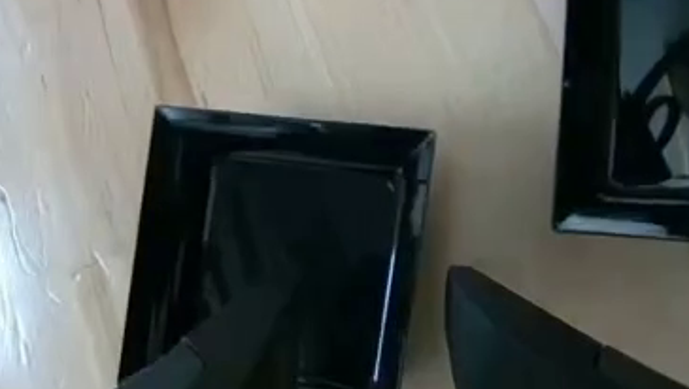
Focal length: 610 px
Please tell me the depth of point (489, 314) as seen from the camera.
~3.4 inches
For the log: distance between point (665, 97) and point (548, 195)?
~1.1 inches
Is the gap between the camera and point (33, 48) smaller than 10 inches? (Y/N)
Y
What is the direct line distance between point (527, 87) and point (33, 48)?
~5.3 inches
Checking: how far is point (557, 218) from my camera right now?
~4.1 inches
